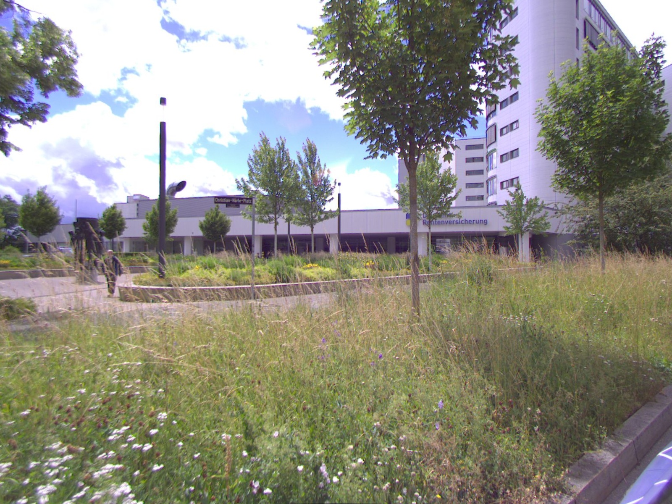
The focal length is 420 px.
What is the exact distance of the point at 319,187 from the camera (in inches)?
907

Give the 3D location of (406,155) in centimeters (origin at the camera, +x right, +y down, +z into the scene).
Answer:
(97, -127, 568)

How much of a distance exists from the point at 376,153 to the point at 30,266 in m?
27.9

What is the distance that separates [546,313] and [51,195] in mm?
35499

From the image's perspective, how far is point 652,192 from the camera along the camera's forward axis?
55.3 feet

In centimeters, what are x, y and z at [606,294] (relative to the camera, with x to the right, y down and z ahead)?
(441, 67, 679)

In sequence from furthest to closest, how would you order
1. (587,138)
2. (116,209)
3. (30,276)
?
(116,209)
(30,276)
(587,138)

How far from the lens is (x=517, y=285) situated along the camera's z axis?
765cm

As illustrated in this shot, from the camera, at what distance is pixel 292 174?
2293cm

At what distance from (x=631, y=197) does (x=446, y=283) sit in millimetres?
14205

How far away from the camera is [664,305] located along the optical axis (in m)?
7.36

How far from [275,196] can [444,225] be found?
25622mm

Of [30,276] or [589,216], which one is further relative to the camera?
[30,276]

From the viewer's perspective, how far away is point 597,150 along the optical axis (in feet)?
40.0

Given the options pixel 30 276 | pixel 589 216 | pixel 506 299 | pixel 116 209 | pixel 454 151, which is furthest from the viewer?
pixel 116 209

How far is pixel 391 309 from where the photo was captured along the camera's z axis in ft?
22.1

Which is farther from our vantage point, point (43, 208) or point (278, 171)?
point (43, 208)

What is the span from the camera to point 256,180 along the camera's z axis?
21.6 metres

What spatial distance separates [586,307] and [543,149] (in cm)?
720

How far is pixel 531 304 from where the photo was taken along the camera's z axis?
23.0 ft

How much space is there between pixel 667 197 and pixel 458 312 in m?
15.2

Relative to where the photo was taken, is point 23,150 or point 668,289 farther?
point 23,150

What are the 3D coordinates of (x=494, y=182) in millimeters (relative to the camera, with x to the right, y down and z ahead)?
(20601, -8634, 53944)
